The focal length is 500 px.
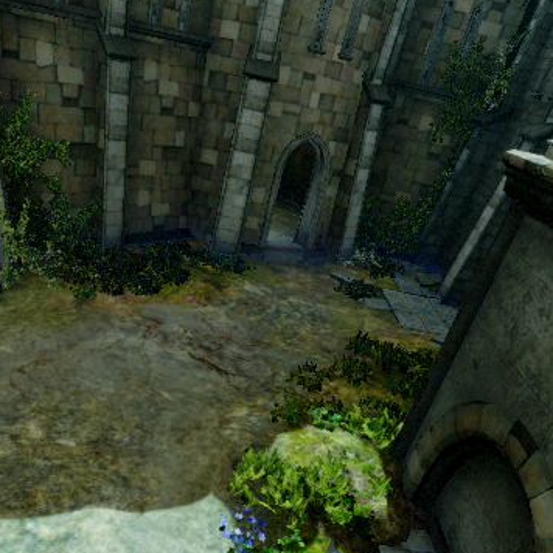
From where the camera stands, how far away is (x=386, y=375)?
35.9 ft

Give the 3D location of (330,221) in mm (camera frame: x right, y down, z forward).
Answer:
(1804, -1839, 18486)

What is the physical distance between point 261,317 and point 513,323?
7.17 metres

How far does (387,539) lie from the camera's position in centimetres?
707

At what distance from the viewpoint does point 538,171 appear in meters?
6.34

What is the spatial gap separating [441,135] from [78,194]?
12.7m

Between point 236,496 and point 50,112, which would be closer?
point 236,496

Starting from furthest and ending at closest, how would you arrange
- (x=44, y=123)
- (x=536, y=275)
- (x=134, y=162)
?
(x=134, y=162) > (x=44, y=123) > (x=536, y=275)

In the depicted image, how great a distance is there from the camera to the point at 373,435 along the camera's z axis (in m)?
8.62

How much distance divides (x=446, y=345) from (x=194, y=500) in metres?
4.34

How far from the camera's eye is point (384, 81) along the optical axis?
18.1 m

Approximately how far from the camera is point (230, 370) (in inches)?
398

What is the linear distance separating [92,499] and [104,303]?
6065 millimetres

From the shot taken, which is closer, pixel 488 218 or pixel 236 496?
pixel 236 496

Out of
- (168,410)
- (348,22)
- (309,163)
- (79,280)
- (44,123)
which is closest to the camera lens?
(168,410)

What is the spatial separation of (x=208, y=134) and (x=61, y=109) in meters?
4.81

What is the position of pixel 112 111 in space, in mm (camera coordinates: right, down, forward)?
(-4335, -4234, 13215)

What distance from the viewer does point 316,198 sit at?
1772 cm

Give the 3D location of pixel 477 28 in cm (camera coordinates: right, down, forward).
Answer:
(632, -780, 1810)

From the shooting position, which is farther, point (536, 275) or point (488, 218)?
point (488, 218)

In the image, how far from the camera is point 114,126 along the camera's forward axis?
1338 cm

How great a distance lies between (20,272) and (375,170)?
510 inches

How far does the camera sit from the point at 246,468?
722 centimetres
